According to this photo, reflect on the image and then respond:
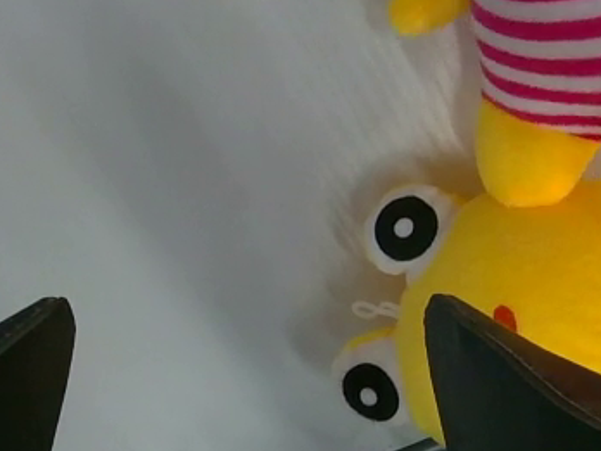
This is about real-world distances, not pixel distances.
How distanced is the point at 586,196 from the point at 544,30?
0.066m

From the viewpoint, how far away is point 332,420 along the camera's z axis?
0.329m

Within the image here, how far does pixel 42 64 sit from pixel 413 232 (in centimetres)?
16.5

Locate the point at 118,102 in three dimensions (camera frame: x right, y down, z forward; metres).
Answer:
(-0.076, -0.051, 0.276)

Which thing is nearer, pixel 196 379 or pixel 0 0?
pixel 0 0

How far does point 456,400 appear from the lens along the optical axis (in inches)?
5.05

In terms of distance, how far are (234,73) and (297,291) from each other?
0.100m

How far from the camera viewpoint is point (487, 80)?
0.221 meters

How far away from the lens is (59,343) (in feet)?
0.444

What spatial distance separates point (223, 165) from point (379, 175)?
64 millimetres

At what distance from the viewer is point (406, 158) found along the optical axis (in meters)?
0.275

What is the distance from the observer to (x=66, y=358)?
14.2cm

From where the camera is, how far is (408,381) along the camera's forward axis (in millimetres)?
247

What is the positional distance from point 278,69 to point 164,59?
1.82 inches

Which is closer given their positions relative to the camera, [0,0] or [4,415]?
[4,415]

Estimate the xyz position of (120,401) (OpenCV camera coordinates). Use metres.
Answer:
(-0.092, 0.090, 0.337)

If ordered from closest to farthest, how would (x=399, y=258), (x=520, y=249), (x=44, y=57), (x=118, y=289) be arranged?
1. (x=520, y=249)
2. (x=399, y=258)
3. (x=44, y=57)
4. (x=118, y=289)

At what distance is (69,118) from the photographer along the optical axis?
0.281m

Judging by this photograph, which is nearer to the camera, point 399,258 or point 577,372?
point 577,372

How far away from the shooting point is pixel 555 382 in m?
0.096

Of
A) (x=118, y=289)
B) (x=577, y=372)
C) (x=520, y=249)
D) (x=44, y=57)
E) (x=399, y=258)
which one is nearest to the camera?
(x=577, y=372)

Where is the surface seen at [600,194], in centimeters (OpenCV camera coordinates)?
(9.9, -1.0, 23.2)

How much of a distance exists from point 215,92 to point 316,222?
6.9cm
